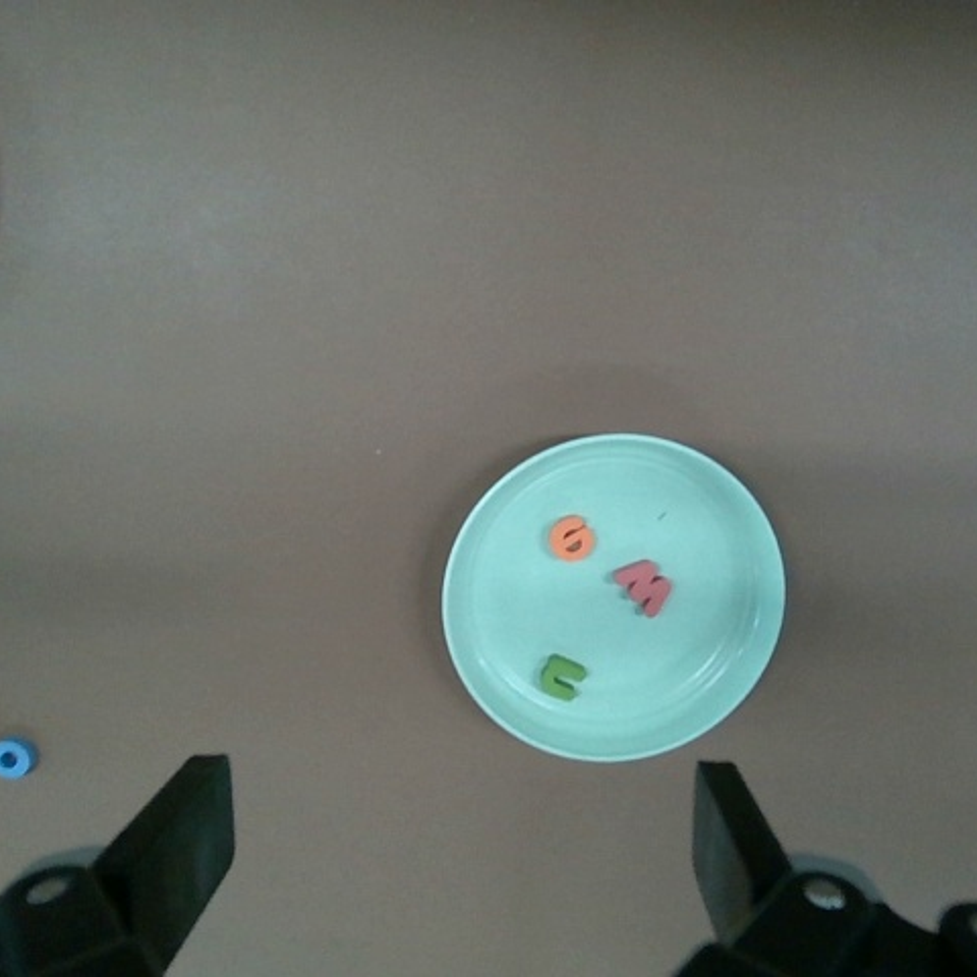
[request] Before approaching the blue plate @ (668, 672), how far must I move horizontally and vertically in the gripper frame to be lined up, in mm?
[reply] Right: 104 millimetres, down: 89 millimetres.
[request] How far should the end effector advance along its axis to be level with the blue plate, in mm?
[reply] 313 millimetres.
